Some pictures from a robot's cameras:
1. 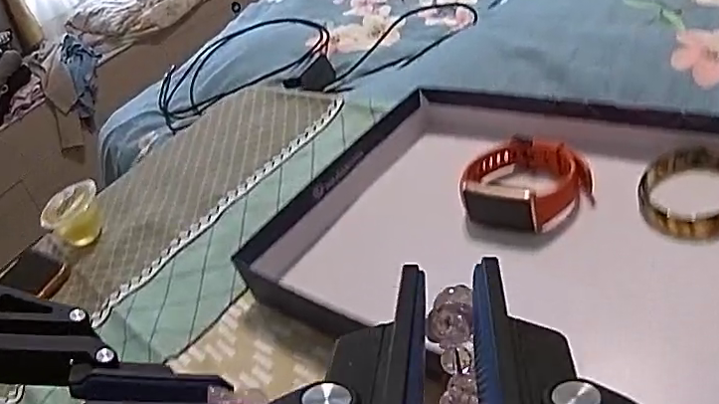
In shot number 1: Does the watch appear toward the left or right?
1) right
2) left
1
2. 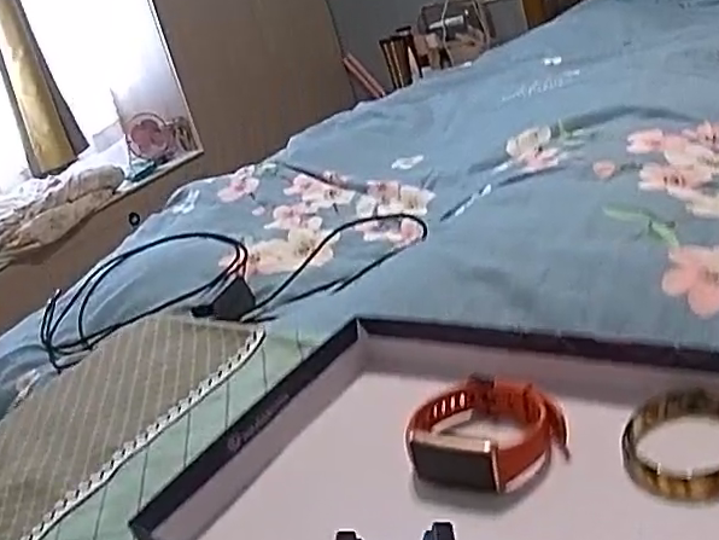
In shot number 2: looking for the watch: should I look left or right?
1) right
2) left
1
